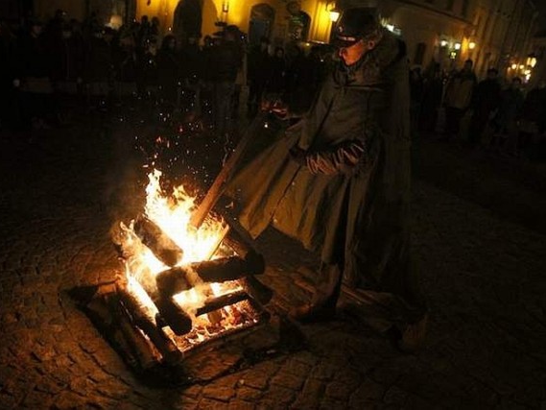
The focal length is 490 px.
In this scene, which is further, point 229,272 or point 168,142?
point 168,142

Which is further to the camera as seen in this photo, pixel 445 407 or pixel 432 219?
pixel 432 219

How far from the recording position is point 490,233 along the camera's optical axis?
25.4ft

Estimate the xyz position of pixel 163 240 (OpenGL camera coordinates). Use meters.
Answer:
(-0.90, -0.29, -4.01)

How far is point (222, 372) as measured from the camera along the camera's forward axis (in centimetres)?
370

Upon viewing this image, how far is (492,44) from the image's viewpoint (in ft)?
154

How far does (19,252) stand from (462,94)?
13654 millimetres

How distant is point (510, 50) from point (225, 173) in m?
56.9

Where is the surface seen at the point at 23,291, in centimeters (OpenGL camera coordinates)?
(-222, -77, -434)

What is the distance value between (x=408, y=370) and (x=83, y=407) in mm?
2541

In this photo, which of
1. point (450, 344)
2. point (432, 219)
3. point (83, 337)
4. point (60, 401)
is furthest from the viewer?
point (432, 219)

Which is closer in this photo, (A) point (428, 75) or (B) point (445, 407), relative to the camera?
(B) point (445, 407)

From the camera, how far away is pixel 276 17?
24.5 m

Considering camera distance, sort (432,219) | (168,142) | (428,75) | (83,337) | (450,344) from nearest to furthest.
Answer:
(83,337)
(450,344)
(432,219)
(168,142)
(428,75)

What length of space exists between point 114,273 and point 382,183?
278 cm

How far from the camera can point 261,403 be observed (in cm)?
348

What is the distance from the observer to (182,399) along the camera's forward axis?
133 inches

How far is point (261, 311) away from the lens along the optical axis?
4.21m

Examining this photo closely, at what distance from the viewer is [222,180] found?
12.9 ft

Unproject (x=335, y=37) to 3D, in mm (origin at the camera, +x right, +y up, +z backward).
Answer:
(461, 1235, -3616)

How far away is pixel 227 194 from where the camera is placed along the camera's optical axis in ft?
14.3

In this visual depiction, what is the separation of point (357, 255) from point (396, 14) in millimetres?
30722

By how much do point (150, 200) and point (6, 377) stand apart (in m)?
2.12
